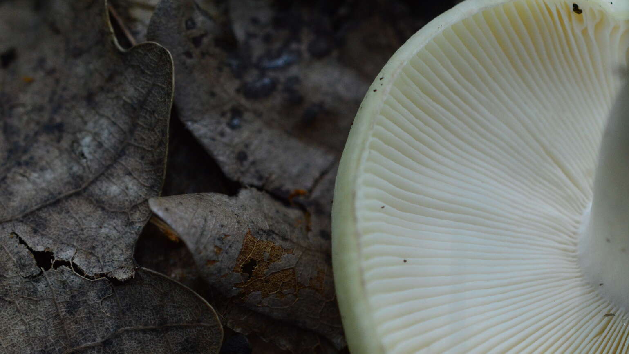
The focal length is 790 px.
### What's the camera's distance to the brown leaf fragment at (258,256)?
104 mm.

